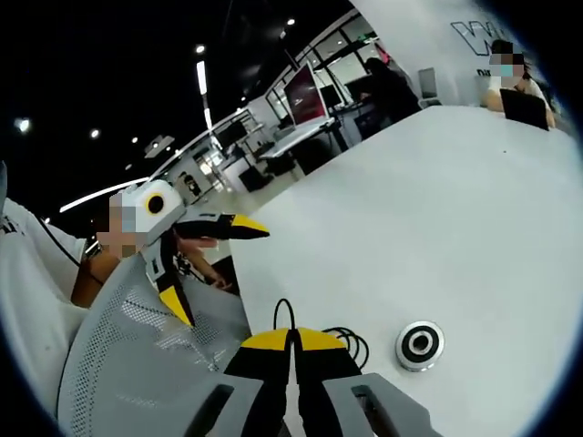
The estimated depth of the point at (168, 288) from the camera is 0.17 meters.
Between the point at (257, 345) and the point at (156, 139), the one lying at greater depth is the point at (156, 139).
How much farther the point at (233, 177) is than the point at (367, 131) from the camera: 1.94 meters.
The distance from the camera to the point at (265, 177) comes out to 3.82 meters.
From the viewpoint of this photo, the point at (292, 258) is 0.30 meters away.
